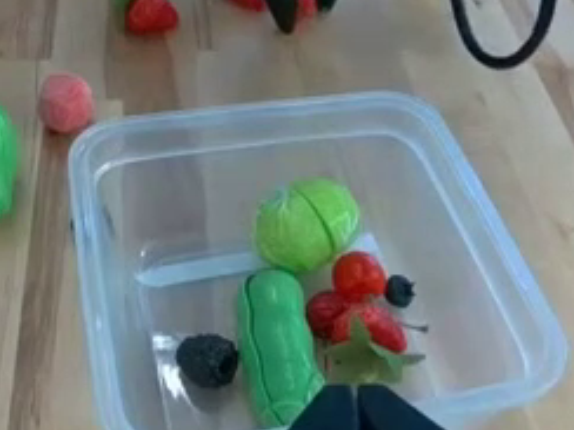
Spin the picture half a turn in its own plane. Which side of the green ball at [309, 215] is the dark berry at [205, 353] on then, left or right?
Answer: right
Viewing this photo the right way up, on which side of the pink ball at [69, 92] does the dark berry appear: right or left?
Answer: right
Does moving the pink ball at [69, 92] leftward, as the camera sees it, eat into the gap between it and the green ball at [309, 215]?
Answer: no
